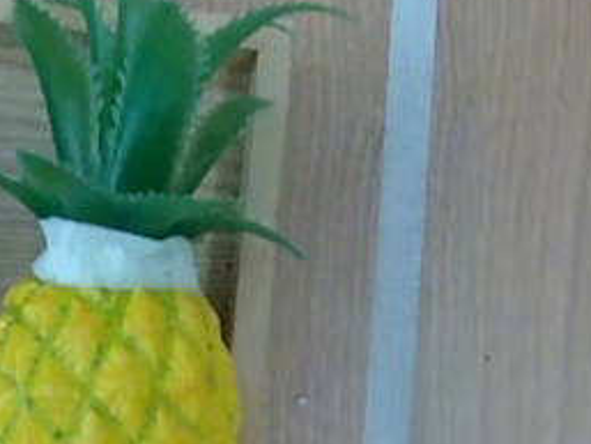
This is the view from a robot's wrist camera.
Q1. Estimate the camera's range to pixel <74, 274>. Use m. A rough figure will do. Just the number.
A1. 0.16

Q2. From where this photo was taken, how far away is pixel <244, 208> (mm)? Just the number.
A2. 208

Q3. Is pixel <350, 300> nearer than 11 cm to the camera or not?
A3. no

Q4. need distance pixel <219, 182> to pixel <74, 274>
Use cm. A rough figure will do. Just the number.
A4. 7

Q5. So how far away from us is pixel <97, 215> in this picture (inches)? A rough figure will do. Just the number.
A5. 6

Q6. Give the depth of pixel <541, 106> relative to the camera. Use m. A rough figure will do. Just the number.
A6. 0.25

